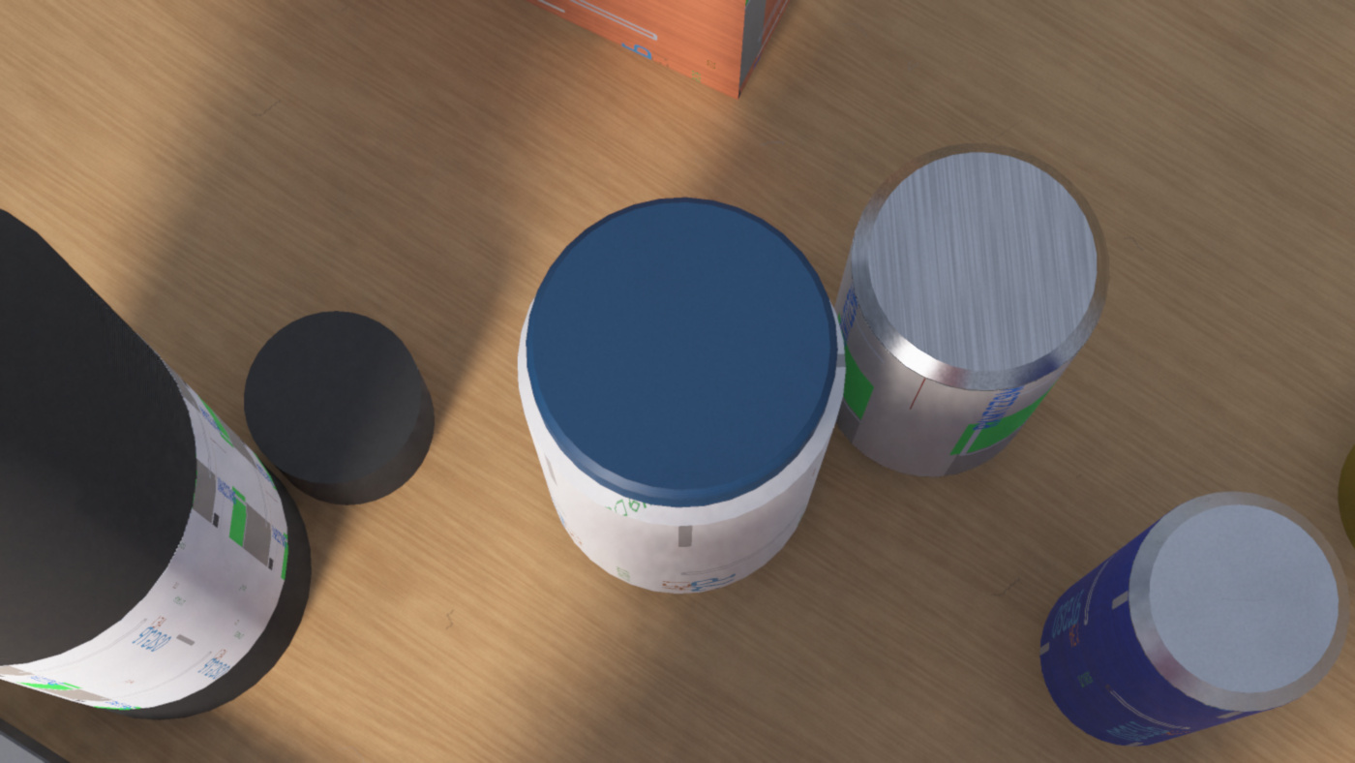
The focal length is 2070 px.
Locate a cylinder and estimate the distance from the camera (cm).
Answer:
(340, 408), 60.5 cm

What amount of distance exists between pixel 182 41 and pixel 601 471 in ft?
0.870

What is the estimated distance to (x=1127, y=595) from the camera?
0.499m

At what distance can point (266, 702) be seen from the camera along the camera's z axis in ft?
2.035

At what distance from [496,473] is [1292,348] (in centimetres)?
25.1

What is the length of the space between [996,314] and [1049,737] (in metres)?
0.159

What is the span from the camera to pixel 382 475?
611 mm

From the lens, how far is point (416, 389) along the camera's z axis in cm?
60.7

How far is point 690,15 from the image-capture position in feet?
2.032

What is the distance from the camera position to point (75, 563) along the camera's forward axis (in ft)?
1.375

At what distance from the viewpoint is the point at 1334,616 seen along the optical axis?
49.2 centimetres

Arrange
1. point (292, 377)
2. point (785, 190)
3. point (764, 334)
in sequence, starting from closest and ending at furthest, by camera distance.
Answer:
point (764, 334), point (292, 377), point (785, 190)

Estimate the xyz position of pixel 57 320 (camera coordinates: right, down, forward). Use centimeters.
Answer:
(-11.9, -1.2, 39.7)

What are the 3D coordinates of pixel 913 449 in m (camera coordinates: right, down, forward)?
(0.068, 0.020, 0.598)

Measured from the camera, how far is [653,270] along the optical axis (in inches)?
19.67

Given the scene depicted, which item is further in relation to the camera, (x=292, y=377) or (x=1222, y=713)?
(x=292, y=377)

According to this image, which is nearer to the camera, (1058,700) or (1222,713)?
(1222,713)

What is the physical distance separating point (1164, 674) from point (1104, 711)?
7.9 cm
